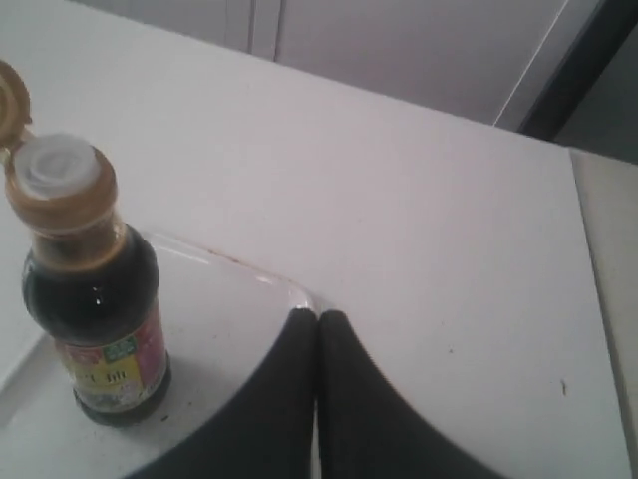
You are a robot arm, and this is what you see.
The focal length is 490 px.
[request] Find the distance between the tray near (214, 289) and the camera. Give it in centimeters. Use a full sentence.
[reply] The distance from the camera to the tray near (214, 289) is 44.5 centimeters.
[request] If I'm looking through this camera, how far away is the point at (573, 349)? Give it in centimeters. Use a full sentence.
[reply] In camera coordinates, the point at (573, 349) has a depth of 46.3 centimeters.
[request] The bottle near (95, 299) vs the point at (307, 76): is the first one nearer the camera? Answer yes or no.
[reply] yes
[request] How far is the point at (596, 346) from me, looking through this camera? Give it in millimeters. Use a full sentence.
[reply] Along the camera's viewing axis, the point at (596, 346) is 469 millimeters out.
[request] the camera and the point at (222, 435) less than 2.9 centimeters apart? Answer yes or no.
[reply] no
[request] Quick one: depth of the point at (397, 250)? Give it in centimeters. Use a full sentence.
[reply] From the viewpoint of this photo, the point at (397, 250) is 50.8 centimeters away.
